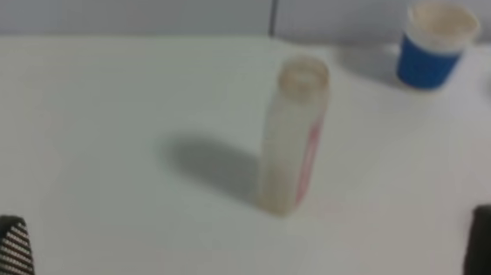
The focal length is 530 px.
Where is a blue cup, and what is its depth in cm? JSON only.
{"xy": [441, 28], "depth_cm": 53.0}
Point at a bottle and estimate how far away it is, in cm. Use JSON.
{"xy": [300, 102], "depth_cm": 33.2}
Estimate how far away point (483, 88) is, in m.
0.536
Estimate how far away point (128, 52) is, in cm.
58.4
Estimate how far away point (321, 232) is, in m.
0.389
